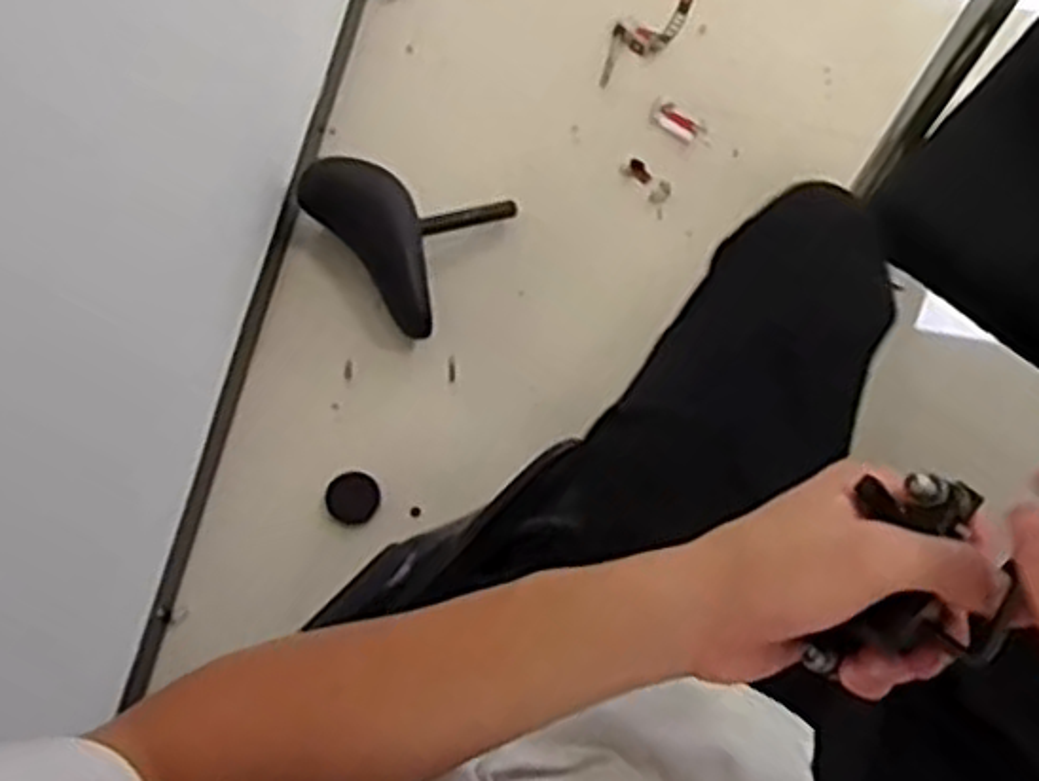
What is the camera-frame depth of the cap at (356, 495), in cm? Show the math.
Opposite edges: (324, 498), (381, 498)
Physical size across the line of sight: about 6.1 cm
Size in the image = 381 - 324 = 57 px
Focal length: about 1110 px
Distance from the camera = focal length * physical size / size in the image = 1110 * 6.1 / 57 = 118.8 cm
